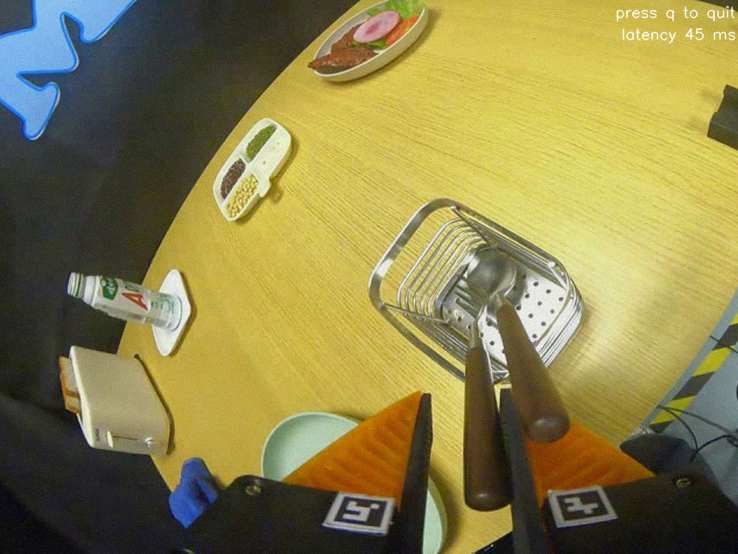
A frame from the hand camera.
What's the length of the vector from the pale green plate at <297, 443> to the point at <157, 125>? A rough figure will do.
~66 centimetres.
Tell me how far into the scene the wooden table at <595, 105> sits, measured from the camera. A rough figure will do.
~24 centimetres.
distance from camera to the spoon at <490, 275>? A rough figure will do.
~24 centimetres.
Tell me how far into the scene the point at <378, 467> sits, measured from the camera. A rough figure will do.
~10 centimetres.
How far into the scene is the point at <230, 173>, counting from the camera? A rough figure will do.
~59 centimetres.
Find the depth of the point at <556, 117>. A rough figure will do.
~26 centimetres.
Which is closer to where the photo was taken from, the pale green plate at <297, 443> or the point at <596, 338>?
The point at <596, 338>.
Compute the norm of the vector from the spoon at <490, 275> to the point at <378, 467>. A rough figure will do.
~17 centimetres.
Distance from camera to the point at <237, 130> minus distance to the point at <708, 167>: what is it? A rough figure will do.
~53 centimetres.
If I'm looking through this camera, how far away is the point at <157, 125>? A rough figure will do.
~60 centimetres.
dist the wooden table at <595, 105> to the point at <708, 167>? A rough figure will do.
~12 centimetres.
